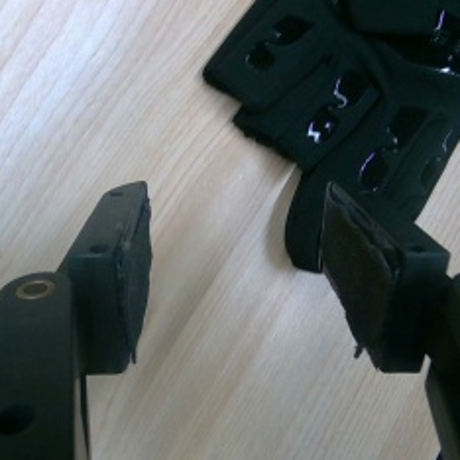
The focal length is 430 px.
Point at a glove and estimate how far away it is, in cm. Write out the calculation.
Location: (356, 69)
Edge pixels: (247, 16), (453, 145)
Apparent size = √((453 − 247)² + (145 − 16)²) = 243 px
True size ≈ 9.3 cm
Depth = focal length × true size / apparent size = 430 × 9.3 / 243 = 16.5 cm
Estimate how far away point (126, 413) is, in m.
0.15
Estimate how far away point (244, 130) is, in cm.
16.2
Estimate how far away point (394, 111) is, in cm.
15.6
